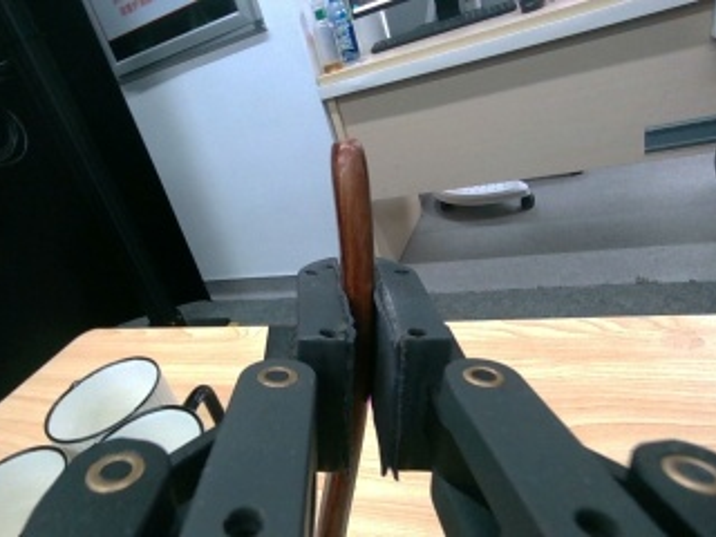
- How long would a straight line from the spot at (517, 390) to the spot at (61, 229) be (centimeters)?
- 174.5 cm
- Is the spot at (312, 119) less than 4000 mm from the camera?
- Yep
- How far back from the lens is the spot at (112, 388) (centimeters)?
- 36.8 cm
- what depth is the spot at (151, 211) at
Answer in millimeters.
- 1527 mm
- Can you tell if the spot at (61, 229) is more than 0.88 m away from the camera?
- Yep
